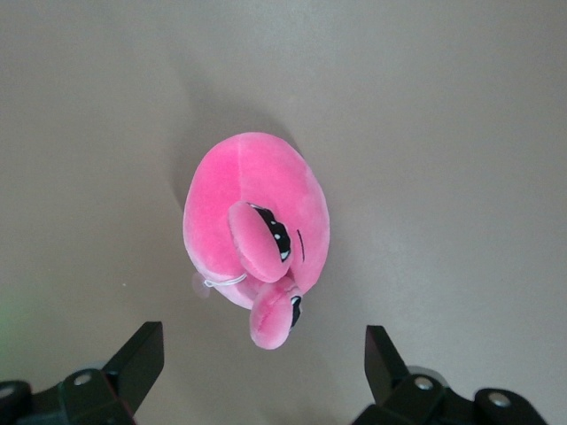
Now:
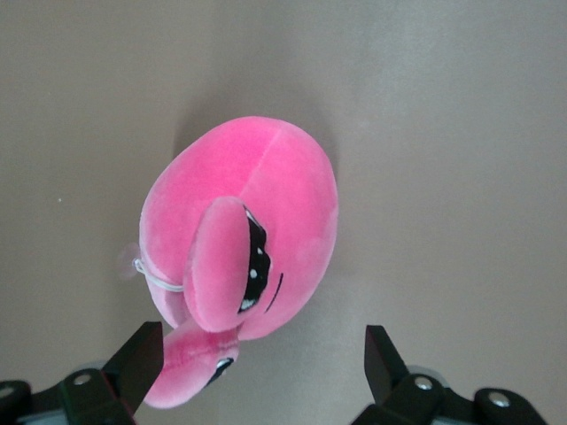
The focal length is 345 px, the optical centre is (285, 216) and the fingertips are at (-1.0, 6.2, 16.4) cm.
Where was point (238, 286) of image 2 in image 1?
[272, 246]
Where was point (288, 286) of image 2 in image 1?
[307, 235]
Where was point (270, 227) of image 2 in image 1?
[272, 206]
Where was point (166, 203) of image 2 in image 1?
[200, 233]
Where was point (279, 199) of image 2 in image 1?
[266, 186]
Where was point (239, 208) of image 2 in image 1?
[245, 205]
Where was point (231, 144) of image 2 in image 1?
[215, 172]
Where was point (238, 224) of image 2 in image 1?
[251, 213]
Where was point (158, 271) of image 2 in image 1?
[223, 276]
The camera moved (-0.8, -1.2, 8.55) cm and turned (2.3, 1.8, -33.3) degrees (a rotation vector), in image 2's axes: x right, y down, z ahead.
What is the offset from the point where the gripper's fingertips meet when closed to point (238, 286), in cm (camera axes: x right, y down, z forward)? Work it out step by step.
Match in image 1: (272, 246)
Lens distortion: small
With the camera's turn undone = (272, 246) rotated by (-2.3, -1.8, 33.3) degrees = (243, 244)
Shift in y = 244 − 286 = -42 px
Pixels from centre = 244 − 216 = 28 px
Depth = (focal length × move down − pixels from centre × move ahead) / shift = (345 × (-1.2) − 28 × 8.55) / (-42) = (-414 − 239.4) / (-42) = -653.4 / (-42) = 15.6 cm
Right of the camera = (x − centre x) × depth / focal length = (238 − 285) × 15.6 / 345 = -2.1 cm
Down from the camera = (y − centre y) × depth / focal length = (286 − 216) × 15.6 / 345 = 3.2 cm
From the fingertips = (right, down, depth) − fingertips = (-2.1, 3.2, 15.6) − (-1.0, 6.2, 16.4) = (-1.1, -3.0, -0.8) cm
Would closing now pinch that exact spot? no
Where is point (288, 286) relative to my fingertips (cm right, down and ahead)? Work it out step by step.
Match in image 1: (307, 235)
Lens distortion: small
With the camera's turn undone = (307, 235) rotated by (-2.3, -1.8, 33.3) degrees = (279, 254)
Shift in y = 254 − 286 = -32 px
Pixels from centre = 254 − 216 = 38 px
Depth = (focal length × move down − pixels from centre × move ahead) / shift = (345 × (-1.2) − 38 × 8.55) / (-32) = (-414 − 324.9) / (-32) = -738.9 / (-32) = 23.1 cm
Right of the camera = (x − centre x) × depth / focal length = (288 − 285) × 23.1 / 345 = 0.2 cm
Down from the camera = (y − centre y) × depth / focal length = (286 − 216) × 23.1 / 345 = 4.7 cm
From the fingertips = (right, down, depth) − fingertips = (0.2, 4.7, 23.1) − (-1.0, 6.2, 16.4) = (1.2, -1.5, 6.7) cm
Would closing now pinch that exact spot? no
